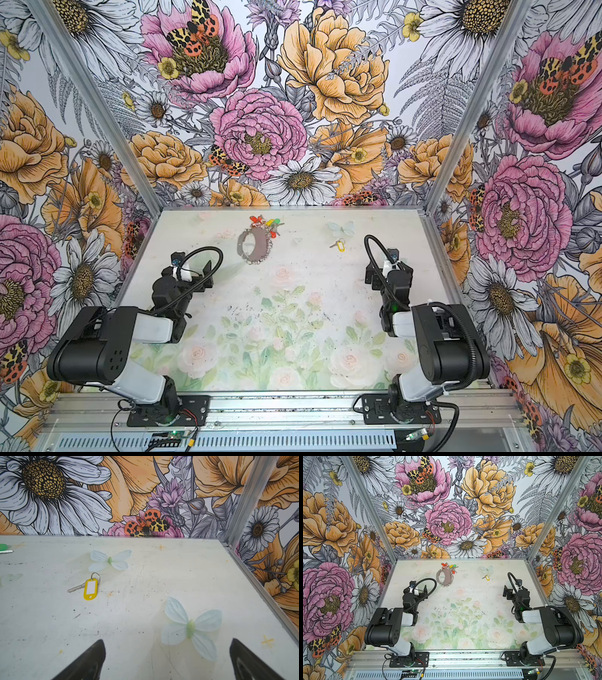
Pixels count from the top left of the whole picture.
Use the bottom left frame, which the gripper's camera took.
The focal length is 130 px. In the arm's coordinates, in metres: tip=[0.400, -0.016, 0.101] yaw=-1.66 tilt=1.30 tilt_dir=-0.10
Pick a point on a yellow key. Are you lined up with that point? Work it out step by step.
Yellow key: pixel (90, 588)
Where the gripper would land if lowered vertically: (161, 677)
Gap right in the image ≈ -0.143 m
Gap up in the image ≈ 0.133 m
Image right, in the arm's axes = (cos(yaw), sin(yaw)) = (cos(-1.66), sin(-1.66)) = (-0.089, -0.996)
Image up, in the arm's axes = (-sin(yaw), cos(yaw)) = (0.996, -0.089)
Move = gap right × image right + gap up × image up = -0.143 × (-0.089, -0.996) + 0.133 × (0.996, -0.089) = (0.145, 0.131) m
Target = tip + move = (0.400, -0.016) + (0.145, 0.131) = (0.545, 0.115) m
Length of the move = √(0.145² + 0.131²) = 0.195 m
Lined up (within 0.02 m)? 0.195 ≥ 0.02, so no
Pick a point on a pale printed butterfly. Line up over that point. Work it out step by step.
Pale printed butterfly: pixel (109, 560)
Where the gripper would land if lowered vertically: (161, 677)
Gap right in the image ≈ -0.137 m
Gap up in the image ≈ 0.226 m
Image right, in the arm's axes = (cos(yaw), sin(yaw)) = (cos(-1.66), sin(-1.66)) = (-0.089, -0.996)
Image up, in the arm's axes = (-sin(yaw), cos(yaw)) = (0.996, -0.089)
Move = gap right × image right + gap up × image up = -0.137 × (-0.089, -0.996) + 0.226 × (0.996, -0.089) = (0.237, 0.116) m
Target = tip + move = (0.400, -0.016) + (0.237, 0.116) = (0.637, 0.100) m
Length of the move = √(0.237² + 0.116²) = 0.264 m
Lined up before moving (within 0.02 m)? 0.264 ≥ 0.02, so no
